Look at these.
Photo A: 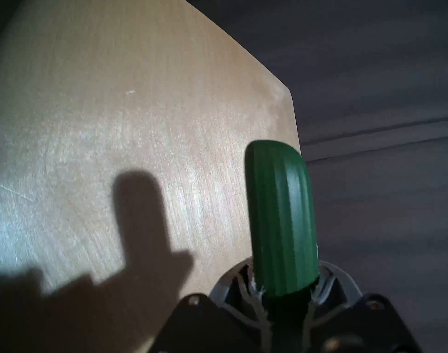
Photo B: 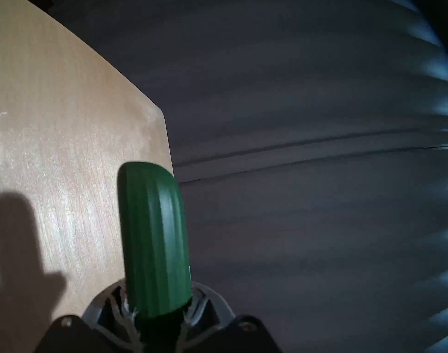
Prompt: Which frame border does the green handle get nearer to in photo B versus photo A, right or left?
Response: Left

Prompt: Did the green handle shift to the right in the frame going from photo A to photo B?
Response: No

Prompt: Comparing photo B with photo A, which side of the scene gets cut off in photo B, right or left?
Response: Left

